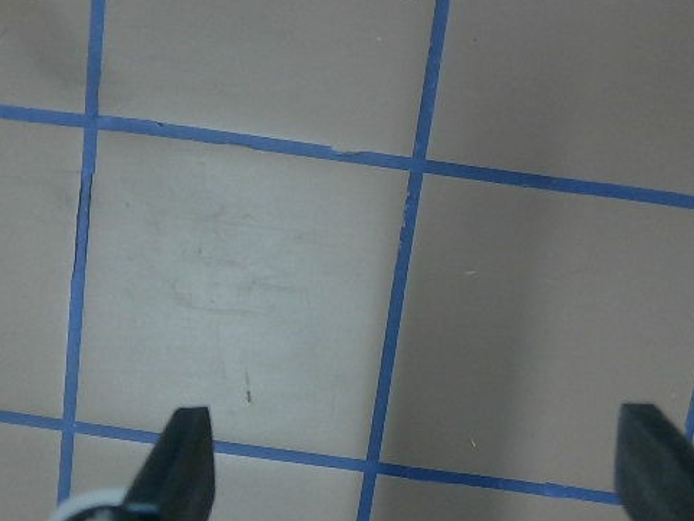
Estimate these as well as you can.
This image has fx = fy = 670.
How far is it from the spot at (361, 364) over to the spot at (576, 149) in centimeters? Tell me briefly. 22.3 cm
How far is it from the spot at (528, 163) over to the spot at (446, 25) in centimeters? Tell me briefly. 11.5 cm
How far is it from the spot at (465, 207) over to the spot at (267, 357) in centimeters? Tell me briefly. 18.5 cm
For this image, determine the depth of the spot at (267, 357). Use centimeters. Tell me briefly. Close to 50.4 cm.
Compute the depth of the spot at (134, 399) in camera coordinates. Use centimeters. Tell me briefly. Close to 51.0 cm.
